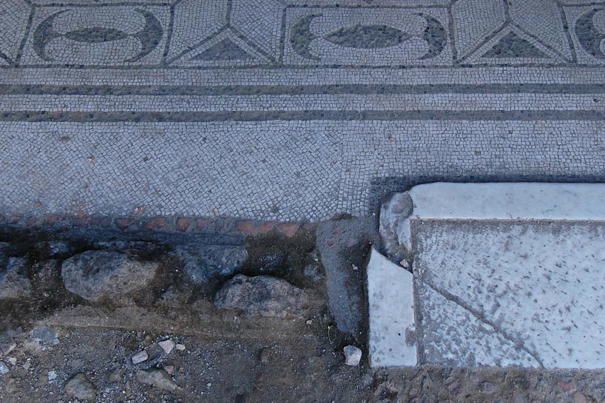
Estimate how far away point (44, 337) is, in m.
2.670
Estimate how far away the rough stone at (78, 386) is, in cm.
255.7
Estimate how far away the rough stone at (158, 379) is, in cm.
258.0
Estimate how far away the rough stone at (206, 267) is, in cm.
277.7
